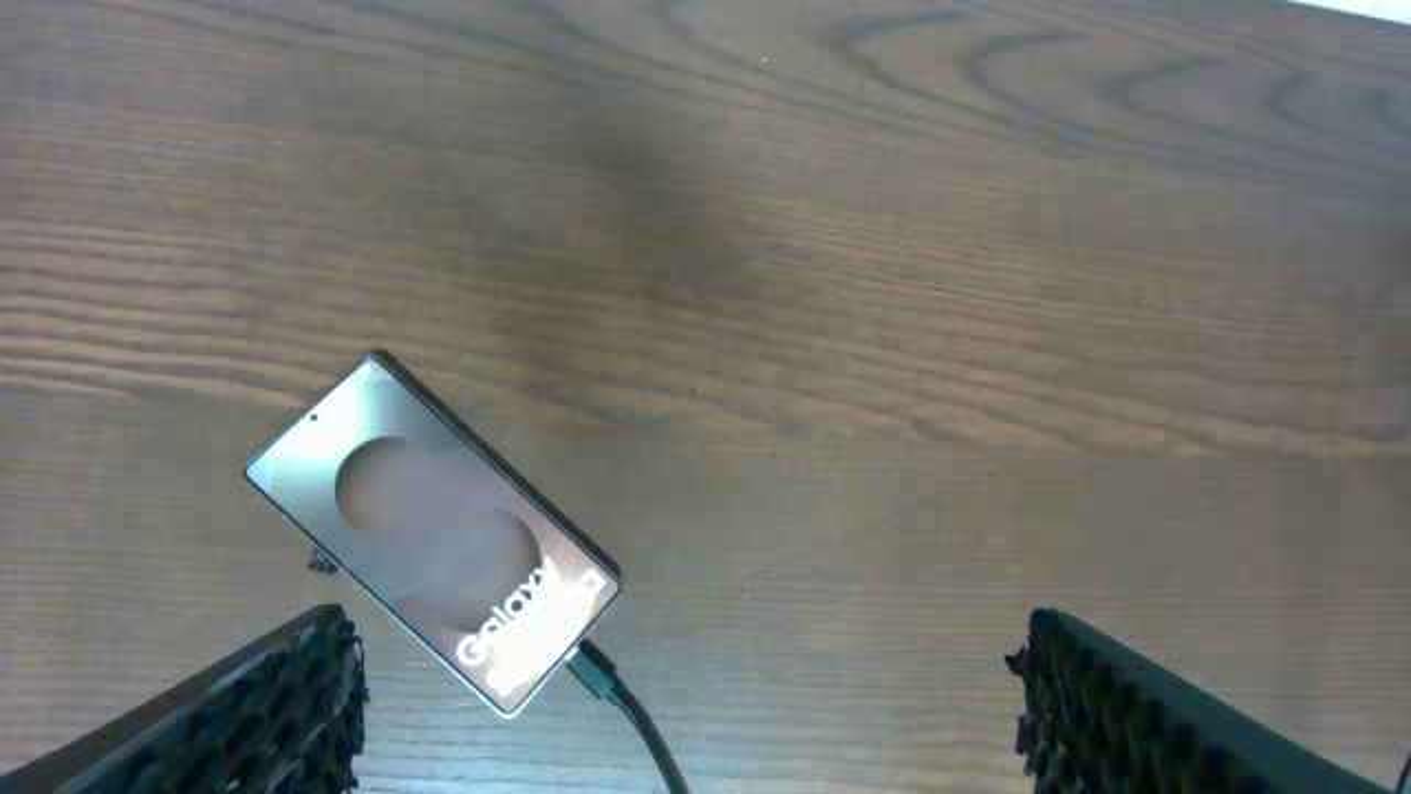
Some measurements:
how wide the phone located at x=380, y=475 is? Reply in plain English.

The width across the phone located at x=380, y=475 works out to 3.2 in.

How much length does the phone located at x=380, y=475 have? Reply in plain English.

The length of the phone located at x=380, y=475 is about 6.4 in.

What's the camera depth reading for the phone located at x=380, y=475? Reply in plain English.

From the viewpoint of this photo, the phone located at x=380, y=475 is 12.9 in away.

